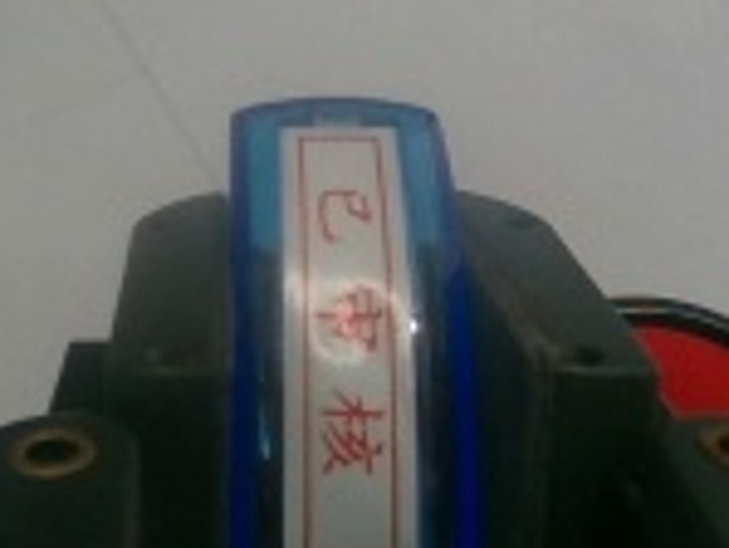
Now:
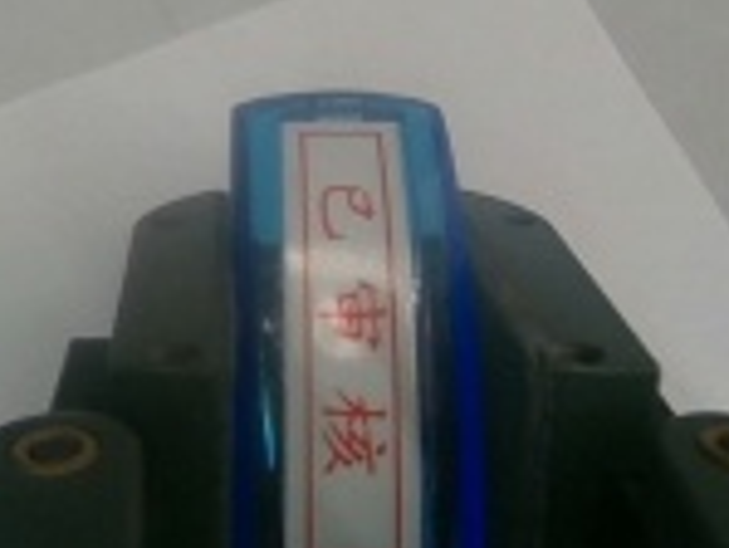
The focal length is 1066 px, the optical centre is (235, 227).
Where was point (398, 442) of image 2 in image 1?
moved
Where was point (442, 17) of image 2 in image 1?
hidden
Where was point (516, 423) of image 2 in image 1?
on the gripper
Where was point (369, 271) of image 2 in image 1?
moved
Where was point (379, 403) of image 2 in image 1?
moved
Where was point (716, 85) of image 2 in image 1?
hidden
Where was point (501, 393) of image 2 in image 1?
on the gripper
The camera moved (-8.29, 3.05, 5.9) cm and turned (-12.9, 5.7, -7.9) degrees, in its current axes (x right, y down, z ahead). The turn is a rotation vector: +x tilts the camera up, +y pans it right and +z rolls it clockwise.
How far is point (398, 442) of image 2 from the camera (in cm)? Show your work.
Match in image 1: it moved, so can't triangulate
Estimated depth ≈ 8.7 cm
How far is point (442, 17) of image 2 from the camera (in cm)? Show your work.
Match in image 1: hidden, so can't triangulate
Estimated depth ≈ 15.7 cm
